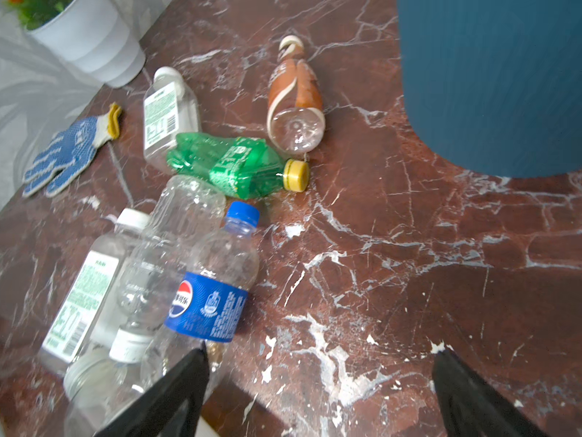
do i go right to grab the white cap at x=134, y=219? no
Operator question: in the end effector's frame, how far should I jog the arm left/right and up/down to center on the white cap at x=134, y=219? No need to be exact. The in-plane displacement from the gripper axis to the white cap at x=134, y=219 amounts to 0.20 m to the left and 0.04 m down.
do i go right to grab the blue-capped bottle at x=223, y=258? no
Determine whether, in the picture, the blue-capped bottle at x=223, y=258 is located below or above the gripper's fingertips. In the picture, the blue-capped bottle at x=223, y=258 is above the gripper's fingertips.
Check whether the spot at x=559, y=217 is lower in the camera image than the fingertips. No.
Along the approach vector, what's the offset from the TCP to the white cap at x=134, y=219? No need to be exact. 0.19 m along the approach axis.
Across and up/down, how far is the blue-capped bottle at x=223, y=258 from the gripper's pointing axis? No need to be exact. Move the gripper 0.08 m to the left and 0.03 m down.
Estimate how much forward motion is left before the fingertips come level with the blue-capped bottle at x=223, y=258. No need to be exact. About 0.11 m.
